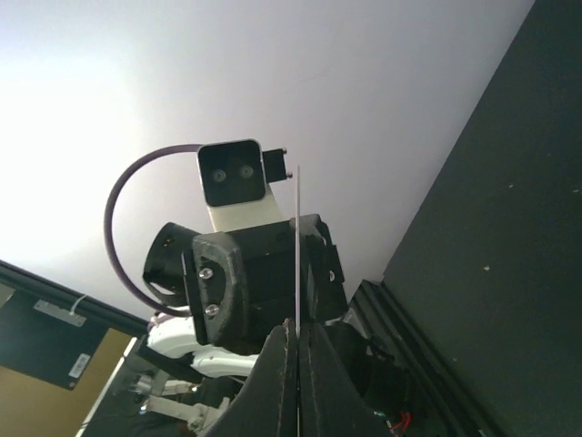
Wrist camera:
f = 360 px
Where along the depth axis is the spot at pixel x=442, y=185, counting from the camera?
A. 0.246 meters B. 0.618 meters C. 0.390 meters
B
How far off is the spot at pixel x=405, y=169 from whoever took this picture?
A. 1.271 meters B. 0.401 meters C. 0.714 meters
C
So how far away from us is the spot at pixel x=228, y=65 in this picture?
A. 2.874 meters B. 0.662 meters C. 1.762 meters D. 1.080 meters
B
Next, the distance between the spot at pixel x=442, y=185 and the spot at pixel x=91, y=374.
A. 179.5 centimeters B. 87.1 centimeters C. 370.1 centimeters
B
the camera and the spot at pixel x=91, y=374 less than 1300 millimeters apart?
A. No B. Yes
B
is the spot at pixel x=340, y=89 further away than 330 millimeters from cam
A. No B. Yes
B
